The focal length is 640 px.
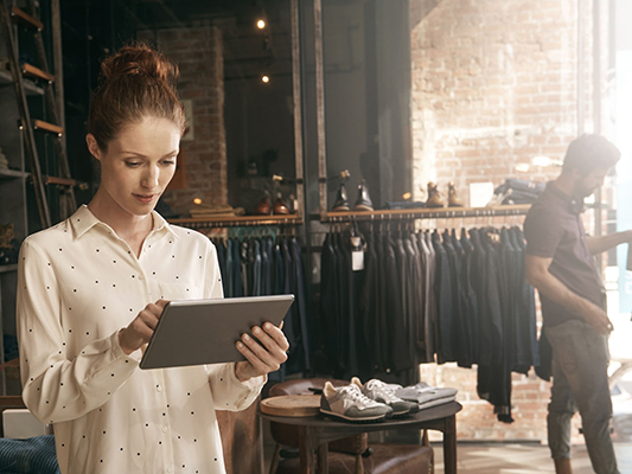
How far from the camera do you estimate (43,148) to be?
458 cm

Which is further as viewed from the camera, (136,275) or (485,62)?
(485,62)

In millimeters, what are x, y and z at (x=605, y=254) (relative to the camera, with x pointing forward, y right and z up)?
(3548, 1597, -95)

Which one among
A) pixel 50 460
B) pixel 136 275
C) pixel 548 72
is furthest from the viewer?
pixel 548 72

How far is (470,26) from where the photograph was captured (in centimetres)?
426

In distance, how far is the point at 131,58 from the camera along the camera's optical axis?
4.16 feet

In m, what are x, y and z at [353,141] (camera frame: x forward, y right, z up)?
(4.58, 0.27, 0.69)

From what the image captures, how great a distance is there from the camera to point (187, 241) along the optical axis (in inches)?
54.3

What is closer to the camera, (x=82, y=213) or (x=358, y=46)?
(x=82, y=213)

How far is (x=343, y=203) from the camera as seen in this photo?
4.27 m

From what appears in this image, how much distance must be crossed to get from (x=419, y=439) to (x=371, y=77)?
255cm

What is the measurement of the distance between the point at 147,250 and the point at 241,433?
1767mm

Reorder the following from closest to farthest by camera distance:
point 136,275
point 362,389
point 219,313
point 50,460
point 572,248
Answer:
point 219,313 → point 136,275 → point 50,460 → point 362,389 → point 572,248

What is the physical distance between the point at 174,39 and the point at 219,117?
26.6 inches

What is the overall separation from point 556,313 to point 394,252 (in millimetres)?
1024

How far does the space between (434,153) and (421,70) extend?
580 mm

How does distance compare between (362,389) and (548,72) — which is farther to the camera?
(548,72)

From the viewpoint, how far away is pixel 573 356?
361 centimetres

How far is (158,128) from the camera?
1.23 meters

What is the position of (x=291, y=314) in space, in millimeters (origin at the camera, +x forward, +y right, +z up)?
(4084, -160, -498)

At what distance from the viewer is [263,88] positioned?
15.2ft

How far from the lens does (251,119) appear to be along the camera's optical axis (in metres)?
4.66

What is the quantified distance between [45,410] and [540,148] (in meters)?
3.71
